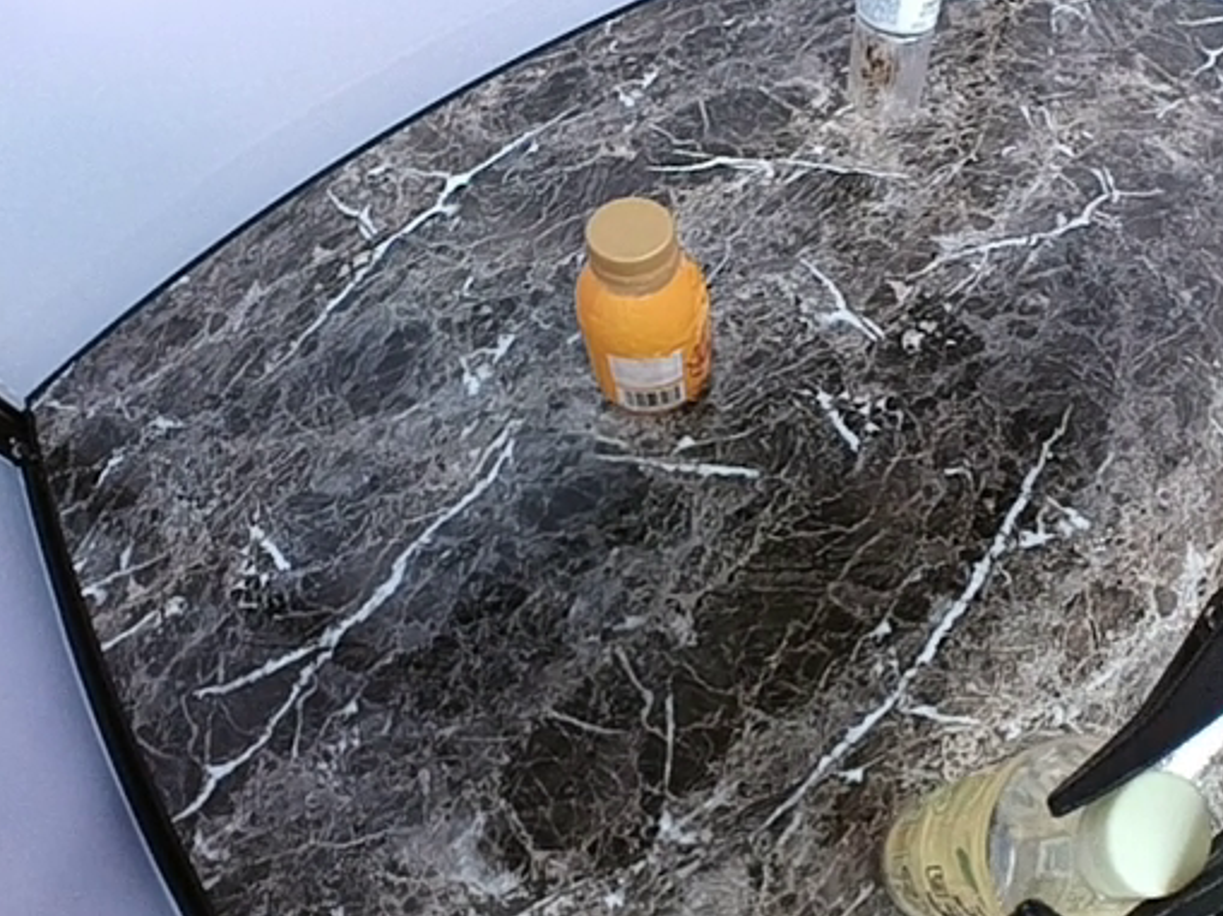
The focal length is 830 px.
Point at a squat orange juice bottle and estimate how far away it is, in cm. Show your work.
Pixel: (645, 311)
Edges: (577, 305), (707, 305)
Size in pixels = 707 − 577 = 130 px
Real size ≈ 6.1 cm
Depth = focal length × real size ÷ size in pixels = 830 × 6.1 ÷ 130 = 38.9 cm
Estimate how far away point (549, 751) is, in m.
0.380
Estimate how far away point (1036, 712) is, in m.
0.359
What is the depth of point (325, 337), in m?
0.484
